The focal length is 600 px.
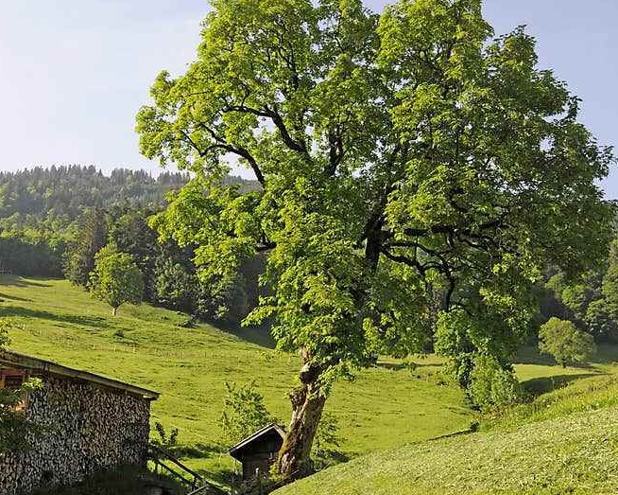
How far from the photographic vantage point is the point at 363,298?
24.0m

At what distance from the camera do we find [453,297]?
82.9 ft

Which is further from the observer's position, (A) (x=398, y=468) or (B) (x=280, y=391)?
(B) (x=280, y=391)

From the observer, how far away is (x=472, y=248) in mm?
24699

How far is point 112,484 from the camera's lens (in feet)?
82.6

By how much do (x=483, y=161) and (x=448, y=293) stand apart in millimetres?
5769

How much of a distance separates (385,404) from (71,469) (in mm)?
49397

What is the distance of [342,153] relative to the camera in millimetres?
25387

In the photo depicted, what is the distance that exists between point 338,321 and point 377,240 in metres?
5.32

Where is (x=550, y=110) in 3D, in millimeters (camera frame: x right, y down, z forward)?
(9017, -5103, 22529)

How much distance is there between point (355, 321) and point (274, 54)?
1190 cm

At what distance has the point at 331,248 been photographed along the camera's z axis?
2031 cm

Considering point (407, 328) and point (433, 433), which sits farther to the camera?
point (433, 433)

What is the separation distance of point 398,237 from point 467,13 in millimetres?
9302

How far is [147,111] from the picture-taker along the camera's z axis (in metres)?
26.2

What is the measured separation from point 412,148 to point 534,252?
20.7 ft

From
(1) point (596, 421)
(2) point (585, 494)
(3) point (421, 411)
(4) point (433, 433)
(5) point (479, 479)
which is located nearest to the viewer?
(2) point (585, 494)

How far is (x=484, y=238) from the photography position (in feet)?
76.1

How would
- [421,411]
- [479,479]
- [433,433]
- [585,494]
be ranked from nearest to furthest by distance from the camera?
[585,494], [479,479], [433,433], [421,411]

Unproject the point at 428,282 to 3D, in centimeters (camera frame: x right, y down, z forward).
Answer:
(529, 155, 2639)

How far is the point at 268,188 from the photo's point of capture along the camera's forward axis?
2399 centimetres

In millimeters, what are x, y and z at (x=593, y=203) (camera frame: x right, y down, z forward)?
(10289, -1562, 21622)

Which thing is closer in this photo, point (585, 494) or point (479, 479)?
point (585, 494)
